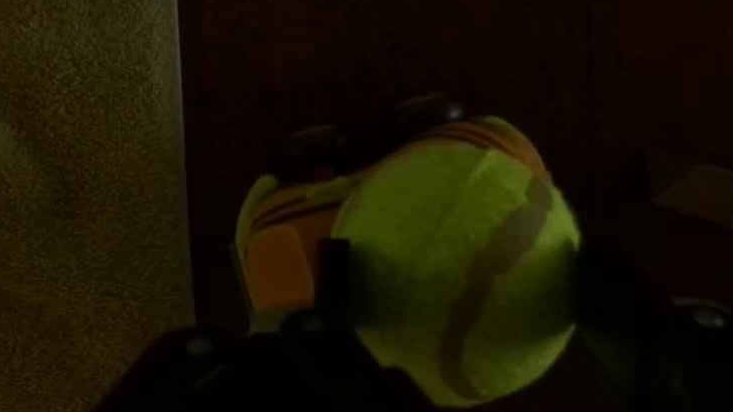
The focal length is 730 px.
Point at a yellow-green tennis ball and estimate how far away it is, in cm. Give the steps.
Pixel: (457, 225)
Edge pixels: (433, 142), (496, 396)
Size in the image = √((496 - 433)² + (396 - 142)²) = 262 px
Physical size ≈ 6.0 cm
Depth = focal length · physical size / size in the image = 730 · 6.0 / 262 = 16.7 cm
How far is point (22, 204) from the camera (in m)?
0.28
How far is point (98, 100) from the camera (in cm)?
27.9
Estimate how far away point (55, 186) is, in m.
0.28
